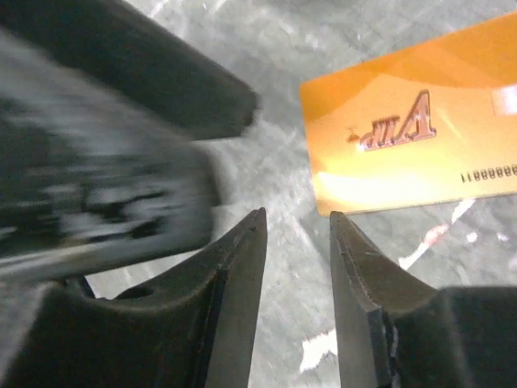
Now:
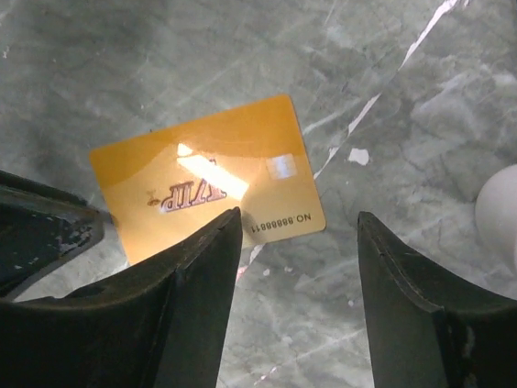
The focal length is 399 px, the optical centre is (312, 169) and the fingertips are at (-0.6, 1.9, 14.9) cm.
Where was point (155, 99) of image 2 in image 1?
[373, 28]
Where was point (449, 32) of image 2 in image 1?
out of view
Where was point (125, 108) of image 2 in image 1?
[341, 39]
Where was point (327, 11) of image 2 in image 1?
out of view
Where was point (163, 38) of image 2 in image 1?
out of view
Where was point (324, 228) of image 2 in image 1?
out of view
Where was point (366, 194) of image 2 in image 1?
out of view
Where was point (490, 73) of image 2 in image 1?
out of view
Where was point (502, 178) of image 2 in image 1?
out of view
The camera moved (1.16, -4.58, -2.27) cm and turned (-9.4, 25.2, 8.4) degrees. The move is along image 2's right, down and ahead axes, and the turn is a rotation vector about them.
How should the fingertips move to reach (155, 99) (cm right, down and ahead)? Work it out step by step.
Match in image 1: (373, 28)
Lens distortion: small
Corrected for the turn = (373, 28) rotated by (9.4, -25.2, -8.4) degrees = (162, -55)
Disparity in y = -55 - 99 = -154 px
Pixels from centre = -55 - 169 = -224 px
Depth = (focal length · move down - pixels from centre · move ahead) / disparity = (399 · (-4.58) - (-224) · (-2.27)) / (-154) = (-1827.42 - 508.48) / (-154) = -2335.9 / (-154) = 15.2 cm
Right of the camera = (x - centre x) · depth / focal length = (155 - 312) · 15.2 / 399 = -6.0 cm
Down from the camera = (y - centre y) · depth / focal length = (99 - 169) · 15.2 / 399 = -2.7 cm
From the fingertips = (right, down, depth) - fingertips = (-6.0, -2.7, 15.2) - (-0.6, 1.9, 14.9) = (-5.4, -4.6, 0.3) cm
Is that point where the fingertips would close? no
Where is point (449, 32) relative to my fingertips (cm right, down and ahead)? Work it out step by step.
Match in image 1: out of view, so can't triangulate
Depth by eye ≈ 13.5 cm
Right of the camera = (x - centre x) · depth / focal length = (449 - 312) · 13.5 / 399 = 4.6 cm
Down from the camera = (y - centre y) · depth / focal length = (32 - 169) · 13.5 / 399 = -4.6 cm
From the fingertips = (right, down, depth) - fingertips = (4.6, -4.6, 13.5) - (-0.6, 1.9, 14.9) = (5.2, -6.5, -1.4) cm
Is that point where the fingertips would close? no
